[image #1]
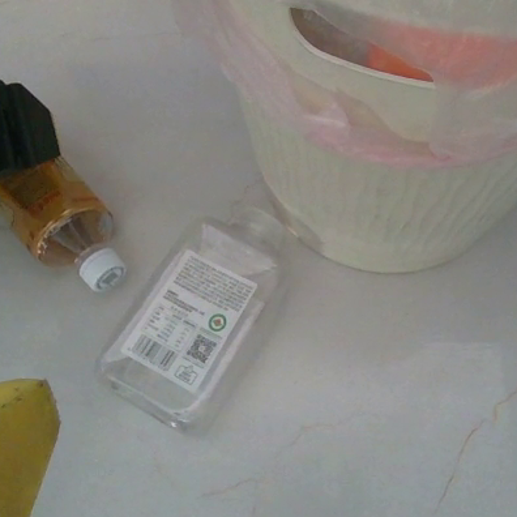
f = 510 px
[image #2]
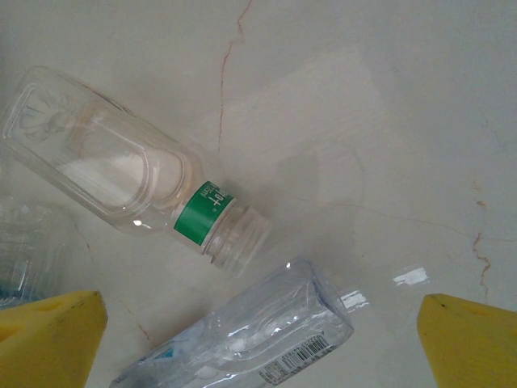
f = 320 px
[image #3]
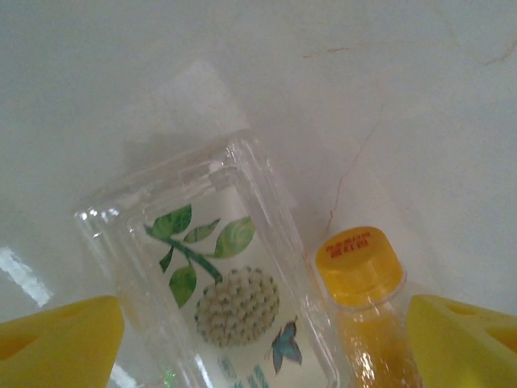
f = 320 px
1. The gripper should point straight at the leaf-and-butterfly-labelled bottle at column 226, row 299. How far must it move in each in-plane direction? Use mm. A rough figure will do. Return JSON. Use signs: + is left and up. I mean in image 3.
{"left_mm": 10, "up_mm": 10}
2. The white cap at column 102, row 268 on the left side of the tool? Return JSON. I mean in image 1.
{"value": true}
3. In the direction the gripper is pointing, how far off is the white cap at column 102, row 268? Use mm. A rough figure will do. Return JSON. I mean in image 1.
{"value_mm": 265}
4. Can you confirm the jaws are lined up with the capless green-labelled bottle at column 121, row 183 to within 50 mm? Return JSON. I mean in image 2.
{"value": false}
